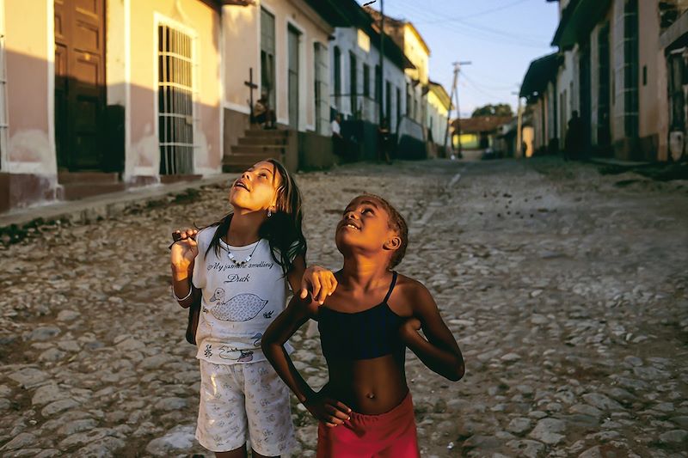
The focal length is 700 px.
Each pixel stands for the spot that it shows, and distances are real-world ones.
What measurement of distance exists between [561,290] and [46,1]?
681 cm

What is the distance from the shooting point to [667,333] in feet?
12.5

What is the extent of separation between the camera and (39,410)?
3182 millimetres

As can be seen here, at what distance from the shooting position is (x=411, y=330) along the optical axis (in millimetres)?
1728

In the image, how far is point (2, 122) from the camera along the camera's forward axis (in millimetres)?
7676

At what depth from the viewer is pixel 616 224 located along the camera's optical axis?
712 cm

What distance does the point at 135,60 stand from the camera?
9.96m

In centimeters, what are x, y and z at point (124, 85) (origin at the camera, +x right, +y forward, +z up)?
(-306, 970, 200)

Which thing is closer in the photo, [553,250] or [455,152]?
[553,250]

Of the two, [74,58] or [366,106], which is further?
[366,106]

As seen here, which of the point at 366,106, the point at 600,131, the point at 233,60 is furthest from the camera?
the point at 366,106

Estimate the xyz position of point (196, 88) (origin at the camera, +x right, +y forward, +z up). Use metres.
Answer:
(-2.46, 11.64, 2.34)

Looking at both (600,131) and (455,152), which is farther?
(455,152)

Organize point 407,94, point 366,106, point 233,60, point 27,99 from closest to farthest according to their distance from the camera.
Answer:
point 27,99, point 233,60, point 366,106, point 407,94

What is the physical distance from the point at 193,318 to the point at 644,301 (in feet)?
10.4

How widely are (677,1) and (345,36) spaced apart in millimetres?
11624

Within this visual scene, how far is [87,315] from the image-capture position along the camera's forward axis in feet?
15.0

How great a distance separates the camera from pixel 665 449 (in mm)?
2564

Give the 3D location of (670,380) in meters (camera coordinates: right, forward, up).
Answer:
(1.50, 3.21, -0.70)

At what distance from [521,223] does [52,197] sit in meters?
5.55

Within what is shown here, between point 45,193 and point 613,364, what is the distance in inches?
274

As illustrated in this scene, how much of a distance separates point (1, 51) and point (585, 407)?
7086 millimetres

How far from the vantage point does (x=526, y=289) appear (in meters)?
4.98
